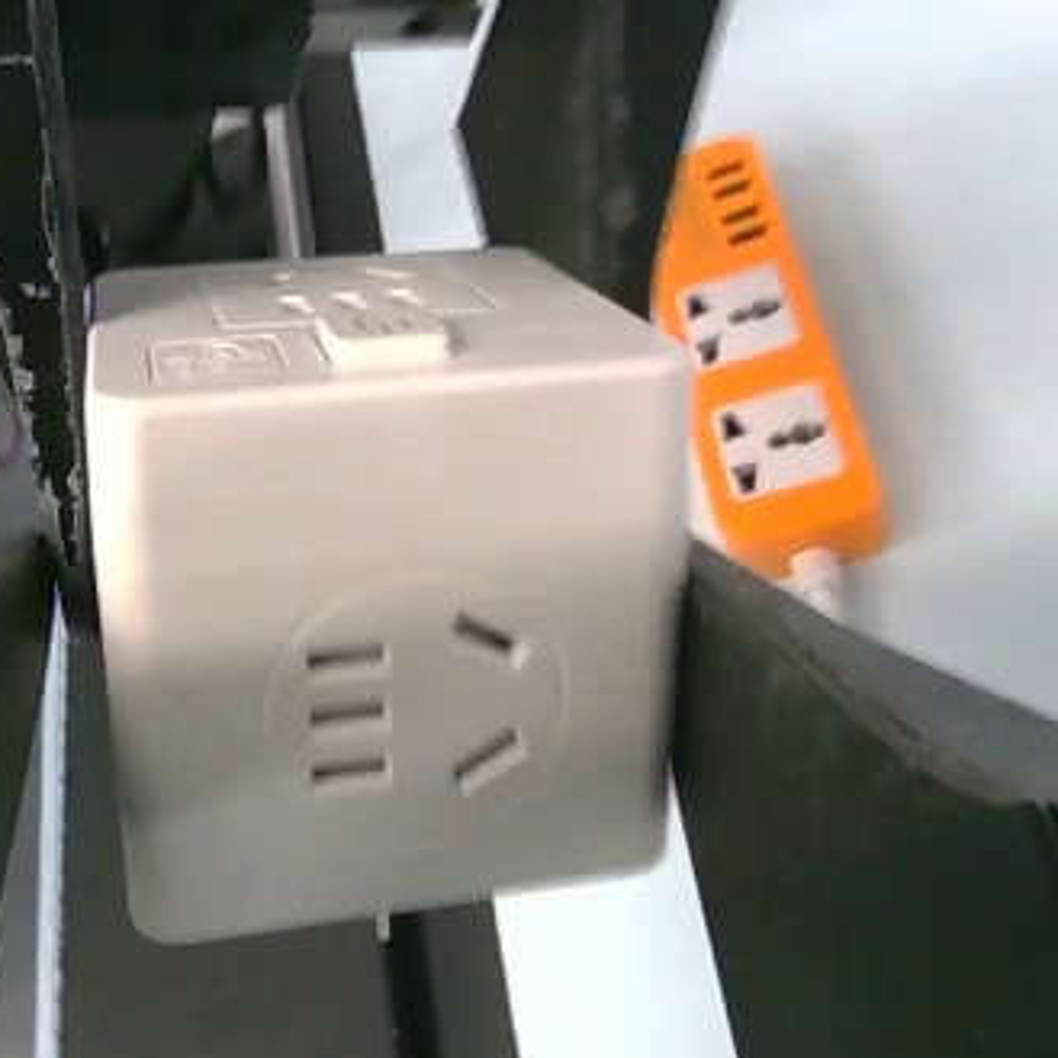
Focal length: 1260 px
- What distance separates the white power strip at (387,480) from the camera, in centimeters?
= 12.0
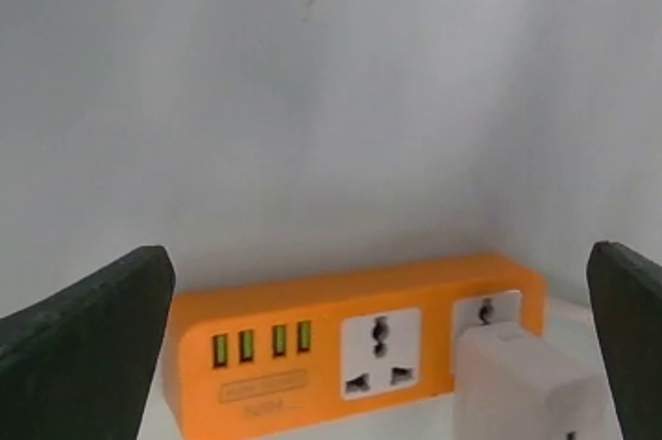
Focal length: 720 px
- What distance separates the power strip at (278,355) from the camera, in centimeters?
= 26.1
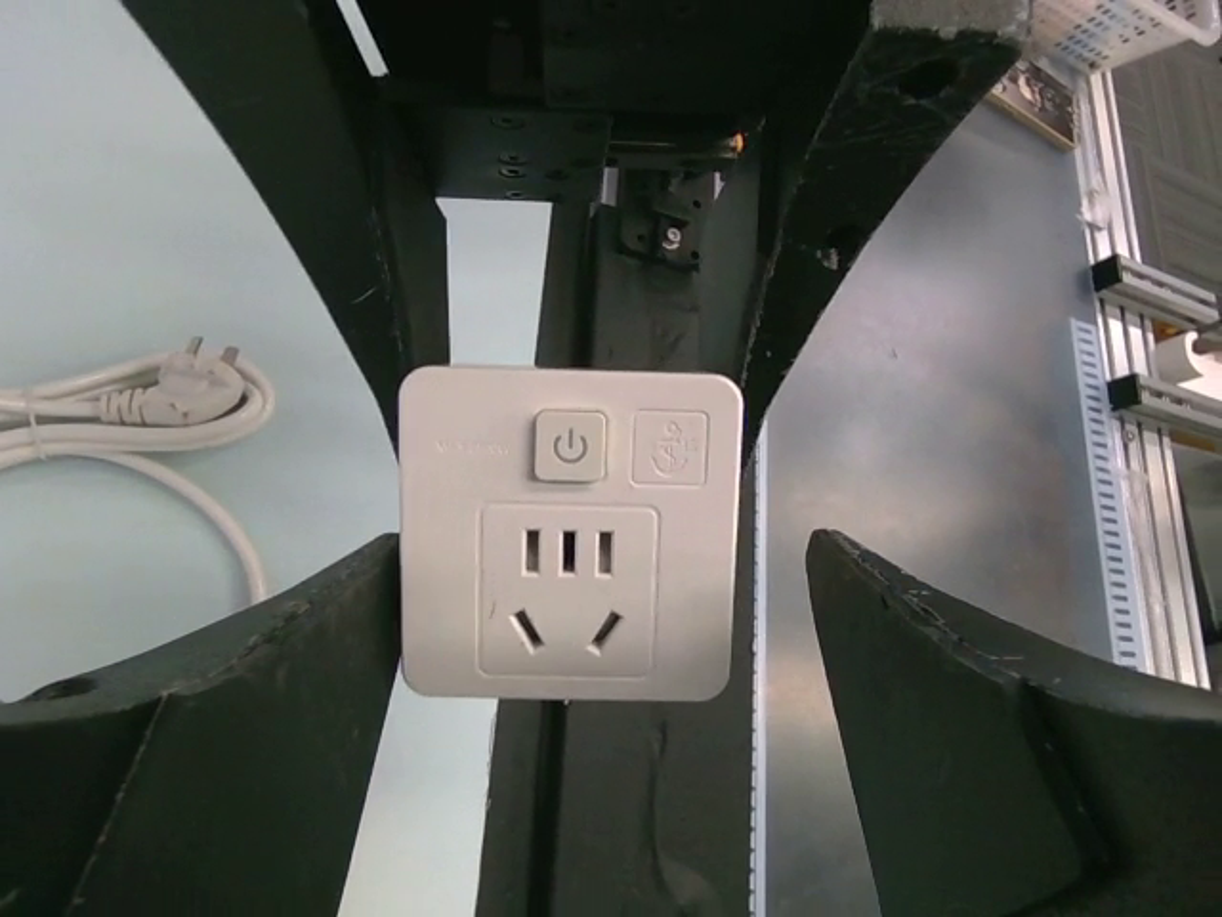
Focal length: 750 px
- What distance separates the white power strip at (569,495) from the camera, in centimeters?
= 12.3
